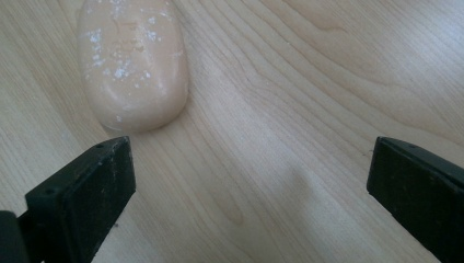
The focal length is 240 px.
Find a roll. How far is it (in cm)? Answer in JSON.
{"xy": [132, 63], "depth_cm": 11.8}
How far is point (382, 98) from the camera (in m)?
0.147
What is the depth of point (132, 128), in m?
0.124
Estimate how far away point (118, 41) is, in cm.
12.1
